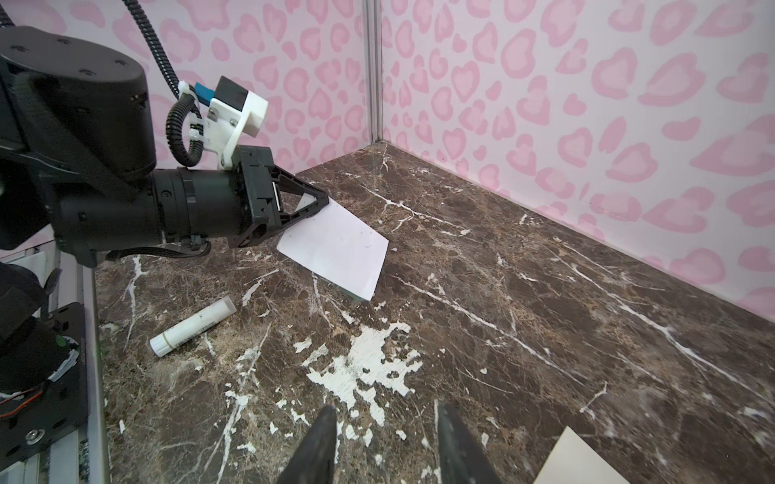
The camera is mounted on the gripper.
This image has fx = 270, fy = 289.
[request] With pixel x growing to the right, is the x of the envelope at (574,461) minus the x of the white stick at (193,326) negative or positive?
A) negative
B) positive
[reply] B
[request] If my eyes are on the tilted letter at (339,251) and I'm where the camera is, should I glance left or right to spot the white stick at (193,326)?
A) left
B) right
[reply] A
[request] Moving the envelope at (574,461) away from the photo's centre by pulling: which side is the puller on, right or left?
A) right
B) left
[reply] A
